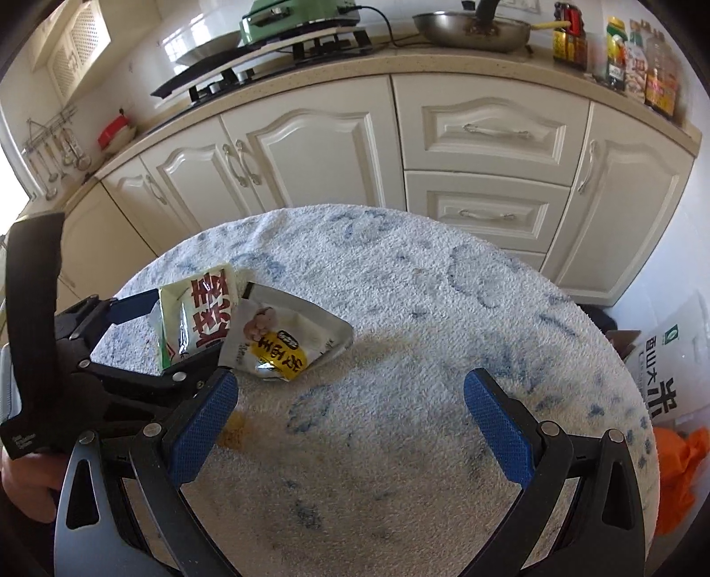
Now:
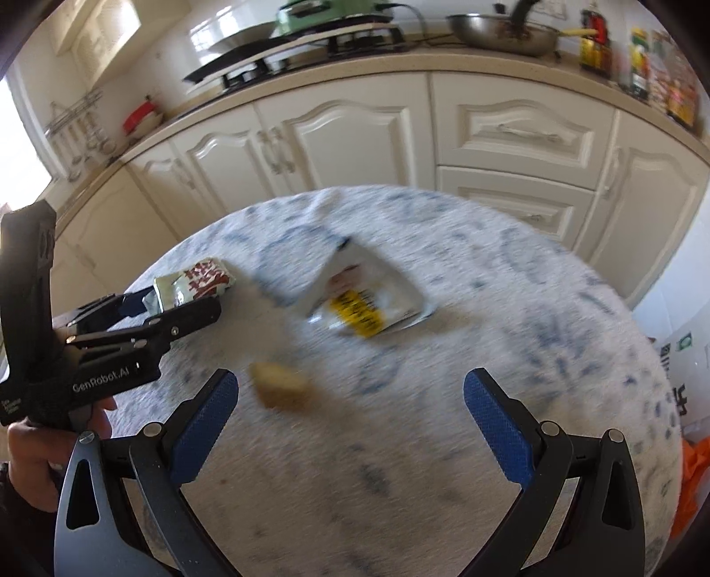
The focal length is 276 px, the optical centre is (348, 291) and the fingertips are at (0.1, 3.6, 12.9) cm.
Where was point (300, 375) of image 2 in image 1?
[236, 412]
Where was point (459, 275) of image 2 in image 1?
[398, 304]
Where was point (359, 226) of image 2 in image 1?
[300, 251]
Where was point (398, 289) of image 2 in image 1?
[315, 327]
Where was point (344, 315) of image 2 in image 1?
[267, 358]
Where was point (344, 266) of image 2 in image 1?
[255, 311]
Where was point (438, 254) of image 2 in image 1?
[378, 281]
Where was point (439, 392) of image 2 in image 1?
[369, 433]
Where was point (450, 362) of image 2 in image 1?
[382, 402]
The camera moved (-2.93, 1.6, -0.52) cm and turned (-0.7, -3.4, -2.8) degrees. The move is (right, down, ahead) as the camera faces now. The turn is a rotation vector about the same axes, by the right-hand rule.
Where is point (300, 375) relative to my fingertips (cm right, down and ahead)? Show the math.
Same point in image 1: (236, 412)
Lens distortion: too large to triangulate
Depth by eye ~ 13.9 cm
Right of the camera ~ -2.5 cm
Down from the camera ~ 4.4 cm
Offset = (right, down, depth) - fingertips = (-2.5, 4.4, 13.9) - (0.1, 3.6, 12.9) = (-2.6, 0.8, 1.0) cm
Between the fingers? maybe
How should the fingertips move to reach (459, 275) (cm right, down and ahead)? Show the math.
Same point in image 1: (398, 304)
Lens distortion: too large to triangulate
Depth by eye ~ 15.3 cm
Right of the camera ~ 6.5 cm
Down from the camera ~ -0.9 cm
Offset = (right, down, depth) - fingertips = (6.5, -0.9, 15.3) - (0.1, 3.6, 12.9) = (6.4, -4.5, 2.4) cm
Between the fingers? no
